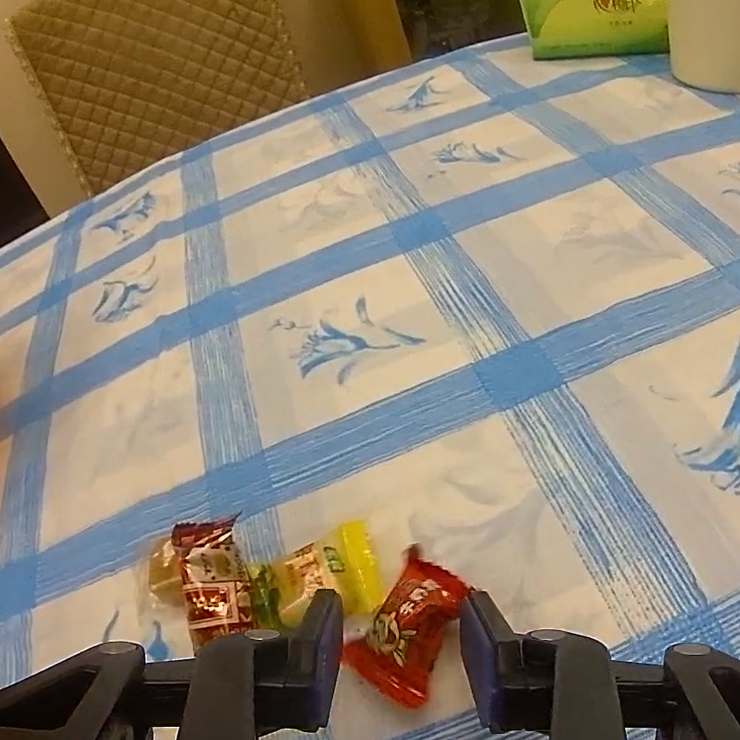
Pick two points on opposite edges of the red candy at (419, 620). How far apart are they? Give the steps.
True size ≈ 3.8 cm
Opposite edges: (375, 689), (451, 572)
Size in pixels = √((451 − 375)² + (689 − 572)²) = 140 px
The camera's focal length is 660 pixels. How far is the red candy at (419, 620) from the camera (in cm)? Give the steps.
Depth = focal length × true size / size in pixels = 660 × 3.8 / 140 = 17.9 cm
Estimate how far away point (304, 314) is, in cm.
29.5
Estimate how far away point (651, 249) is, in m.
0.263
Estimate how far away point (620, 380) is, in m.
0.224
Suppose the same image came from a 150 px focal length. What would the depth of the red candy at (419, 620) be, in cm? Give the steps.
Depth = focal length × true size / size in pixels = 150 × 3.8 / 140 = 4.1 cm
